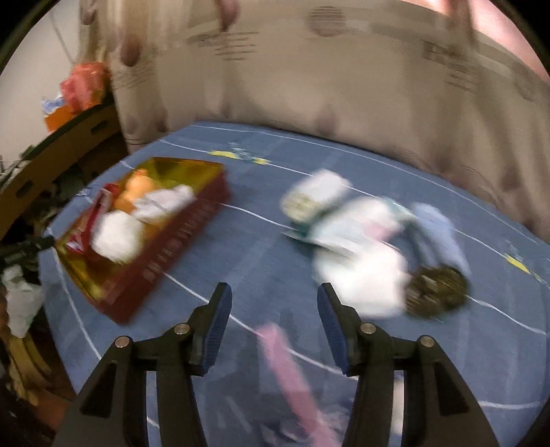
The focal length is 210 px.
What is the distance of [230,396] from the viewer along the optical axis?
0.407 ft

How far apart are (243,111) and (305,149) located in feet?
0.719

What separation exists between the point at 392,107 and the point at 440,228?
263 mm

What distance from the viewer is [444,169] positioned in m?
0.317

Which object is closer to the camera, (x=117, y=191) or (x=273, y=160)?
(x=117, y=191)

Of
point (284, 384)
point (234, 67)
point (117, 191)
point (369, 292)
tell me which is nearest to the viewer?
point (284, 384)

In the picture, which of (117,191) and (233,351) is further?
(117,191)

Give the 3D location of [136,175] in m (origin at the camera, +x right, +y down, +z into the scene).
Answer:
(-0.208, -0.088, 0.266)

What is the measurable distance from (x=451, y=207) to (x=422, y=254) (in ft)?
0.554

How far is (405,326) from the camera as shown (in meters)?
0.158

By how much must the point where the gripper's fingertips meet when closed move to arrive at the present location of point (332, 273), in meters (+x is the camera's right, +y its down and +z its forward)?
(0.051, -0.001, 0.050)

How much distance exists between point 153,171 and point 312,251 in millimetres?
308

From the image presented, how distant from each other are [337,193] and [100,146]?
98.0 cm

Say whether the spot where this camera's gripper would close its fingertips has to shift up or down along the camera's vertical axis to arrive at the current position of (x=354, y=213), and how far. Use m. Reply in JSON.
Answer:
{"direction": "up", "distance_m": 0.056}

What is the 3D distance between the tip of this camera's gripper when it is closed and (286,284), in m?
0.070

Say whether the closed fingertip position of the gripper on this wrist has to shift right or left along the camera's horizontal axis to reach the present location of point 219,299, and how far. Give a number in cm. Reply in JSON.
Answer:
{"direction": "left", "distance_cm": 2.7}

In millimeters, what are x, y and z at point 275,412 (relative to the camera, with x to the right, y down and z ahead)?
(1, 134, 117)

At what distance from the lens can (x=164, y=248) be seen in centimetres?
19.5

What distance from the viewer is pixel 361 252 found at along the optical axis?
17.4cm

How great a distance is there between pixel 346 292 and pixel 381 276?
0.110 feet

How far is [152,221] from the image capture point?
0.635 feet

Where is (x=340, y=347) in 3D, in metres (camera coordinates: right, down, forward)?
(0.026, 0.045, 0.072)

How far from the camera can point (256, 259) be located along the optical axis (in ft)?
0.719

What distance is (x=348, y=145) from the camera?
0.412m

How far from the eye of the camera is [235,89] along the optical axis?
0.439m

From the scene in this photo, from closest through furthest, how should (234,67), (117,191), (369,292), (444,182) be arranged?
(369,292)
(117,191)
(444,182)
(234,67)

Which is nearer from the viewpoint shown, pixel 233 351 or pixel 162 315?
pixel 233 351
